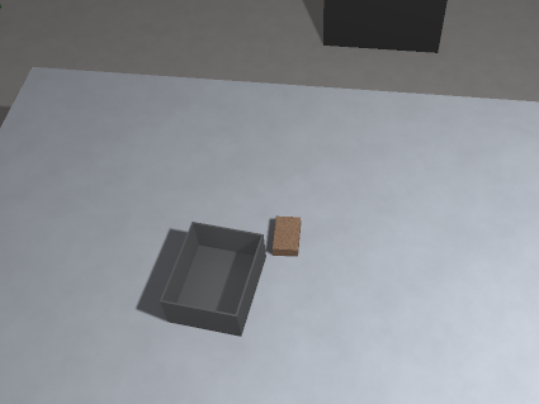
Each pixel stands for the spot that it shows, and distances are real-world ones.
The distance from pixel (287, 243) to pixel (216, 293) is 13.6 centimetres.
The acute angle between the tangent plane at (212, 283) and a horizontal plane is 0 degrees.
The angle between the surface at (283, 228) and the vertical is 90 degrees.
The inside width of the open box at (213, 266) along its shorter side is 11.0 centimetres.
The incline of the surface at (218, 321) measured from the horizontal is 90 degrees.
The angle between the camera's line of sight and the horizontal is 53 degrees.
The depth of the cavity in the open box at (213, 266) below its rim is 6.3 centimetres.
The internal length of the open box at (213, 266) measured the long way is 13.8 centimetres.
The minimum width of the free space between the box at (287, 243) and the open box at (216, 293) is 1.1 centimetres.
